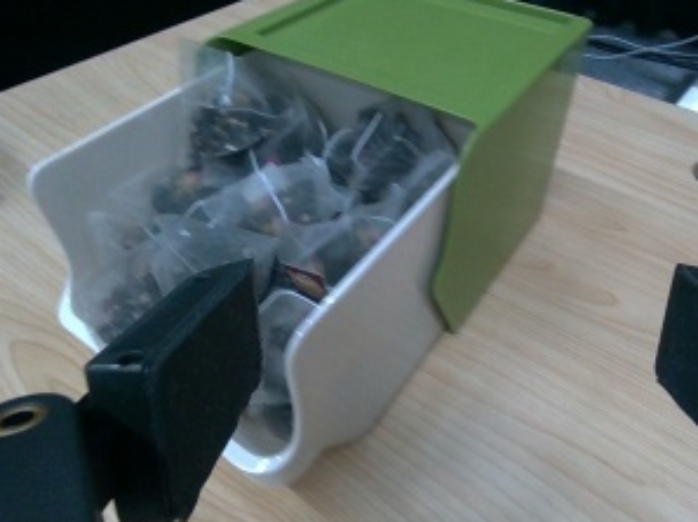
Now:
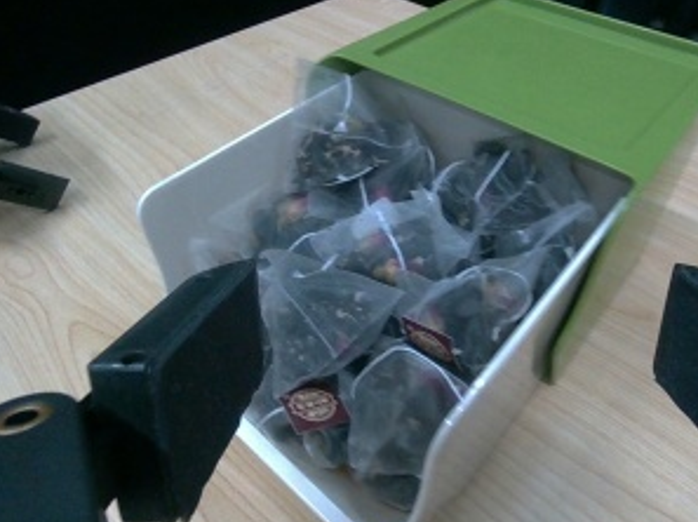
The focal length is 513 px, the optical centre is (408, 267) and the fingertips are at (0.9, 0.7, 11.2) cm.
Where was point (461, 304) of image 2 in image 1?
[333, 247]
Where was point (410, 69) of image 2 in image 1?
[292, 46]
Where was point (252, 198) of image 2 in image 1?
[149, 173]
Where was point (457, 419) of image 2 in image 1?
[307, 331]
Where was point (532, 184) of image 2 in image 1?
[400, 140]
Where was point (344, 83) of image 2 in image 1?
[226, 60]
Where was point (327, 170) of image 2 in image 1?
[219, 142]
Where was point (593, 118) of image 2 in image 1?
[453, 78]
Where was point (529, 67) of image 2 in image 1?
[404, 39]
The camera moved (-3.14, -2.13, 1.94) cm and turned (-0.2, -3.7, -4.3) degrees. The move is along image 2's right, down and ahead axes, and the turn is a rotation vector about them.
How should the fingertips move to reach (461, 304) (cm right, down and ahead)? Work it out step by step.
Same point in image 1: (333, 247)
Lens distortion: small
Without the rotation = (333, 247) rotated by (0.2, 3.7, 4.3) degrees = (368, 241)
Disparity in x = 368 - 461 = -93 px
Pixels from centre = 368 - 408 = -40 px
Depth = (focal length * move right - pixels from centre * move ahead) / disparity = (513 * (-3.14) - (-40) * 1.94) / (-93) = (-1610.82 - (-77.6)) / (-93) = -1533.22 / (-93) = 16.5 cm
Right of the camera = (x - centre x) * depth / focal length = (461 - 408) * 16.5 / 513 = 1.7 cm
Down from the camera = (y - centre y) * depth / focal length = (304 - 267) * 16.5 / 513 = 1.2 cm
From the fingertips = (right, down, depth) - fingertips = (1.7, 1.2, 16.5) - (0.9, 0.7, 11.2) = (0.8, 0.5, 5.3) cm
If I closed now, would that point be between the fingertips? no
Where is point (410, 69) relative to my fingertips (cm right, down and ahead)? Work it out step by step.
Same point in image 1: (292, 46)
Lens distortion: small
Without the rotation = (292, 46) rotated by (0.2, 3.7, 4.3) degrees = (343, 40)
Disparity in x = 343 - 410 = -67 px
Pixels from centre = 343 - 408 = -65 px
Depth = (focal length * move right - pixels from centre * move ahead) / disparity = (513 * (-3.14) - (-65) * 1.94) / (-67) = (-1610.82 - (-126.1)) / (-67) = -1484.72 / (-67) = 22.2 cm
Right of the camera = (x - centre x) * depth / focal length = (410 - 408) * 22.2 / 513 = 0.1 cm
Down from the camera = (y - centre y) * depth / focal length = (69 - 267) * 22.2 / 513 = -8.6 cm
From the fingertips = (right, down, depth) - fingertips = (0.1, -8.6, 22.2) - (0.9, 0.7, 11.2) = (-0.8, -9.3, 11.0) cm
If I closed now, would that point be between the fingertips? no
